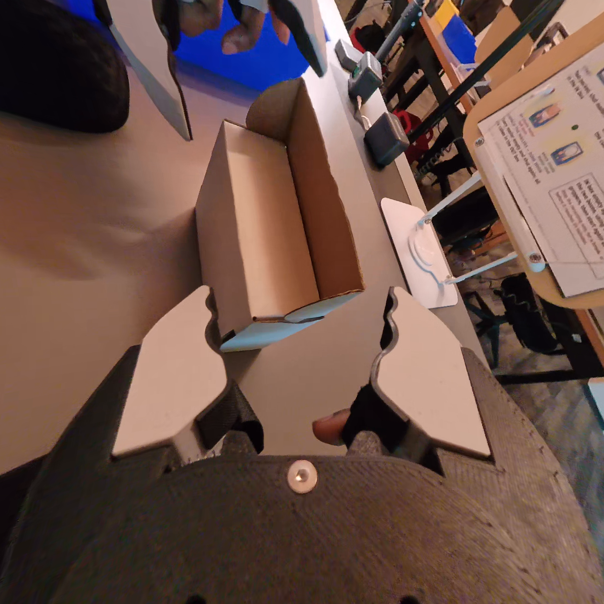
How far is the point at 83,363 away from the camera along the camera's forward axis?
0.177 metres

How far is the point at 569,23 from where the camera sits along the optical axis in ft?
9.569

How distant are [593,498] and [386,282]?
370.1 centimetres

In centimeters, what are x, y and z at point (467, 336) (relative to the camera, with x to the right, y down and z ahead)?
(33.0, 6.9, 50.4)

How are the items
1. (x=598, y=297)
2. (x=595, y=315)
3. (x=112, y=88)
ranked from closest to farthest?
1. (x=112, y=88)
2. (x=598, y=297)
3. (x=595, y=315)

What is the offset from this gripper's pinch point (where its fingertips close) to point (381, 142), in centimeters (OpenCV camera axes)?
(15.8, -31.1, 36.2)

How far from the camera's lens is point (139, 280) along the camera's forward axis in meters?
0.214

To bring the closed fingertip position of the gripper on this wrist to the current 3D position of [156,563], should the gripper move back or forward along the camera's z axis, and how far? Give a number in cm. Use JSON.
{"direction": "back", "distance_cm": 10.5}

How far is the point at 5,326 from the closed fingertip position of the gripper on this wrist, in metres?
0.192

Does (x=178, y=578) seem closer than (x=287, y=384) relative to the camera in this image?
Yes

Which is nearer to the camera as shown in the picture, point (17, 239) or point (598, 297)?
point (17, 239)

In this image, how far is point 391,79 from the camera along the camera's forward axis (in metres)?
2.140

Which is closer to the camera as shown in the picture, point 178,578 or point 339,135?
point 178,578

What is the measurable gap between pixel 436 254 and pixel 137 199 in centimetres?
52.6

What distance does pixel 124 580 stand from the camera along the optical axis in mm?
38

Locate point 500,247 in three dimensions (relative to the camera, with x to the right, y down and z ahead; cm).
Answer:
(242.0, -66.4, 308.2)

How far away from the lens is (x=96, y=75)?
234mm

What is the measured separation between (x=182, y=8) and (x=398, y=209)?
1.412 feet

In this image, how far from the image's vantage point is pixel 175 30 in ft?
0.599

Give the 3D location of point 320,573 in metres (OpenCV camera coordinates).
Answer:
(0.003, 0.042, 0.039)

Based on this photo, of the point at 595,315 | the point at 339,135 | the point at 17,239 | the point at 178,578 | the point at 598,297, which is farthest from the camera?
the point at 595,315

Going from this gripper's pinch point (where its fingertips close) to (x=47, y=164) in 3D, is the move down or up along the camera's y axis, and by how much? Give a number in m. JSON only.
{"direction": "up", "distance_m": 0.103}

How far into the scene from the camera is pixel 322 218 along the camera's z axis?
164 mm

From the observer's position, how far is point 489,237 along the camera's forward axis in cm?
224.2

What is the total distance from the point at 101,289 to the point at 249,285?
13.3 cm

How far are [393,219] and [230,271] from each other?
40.5 cm
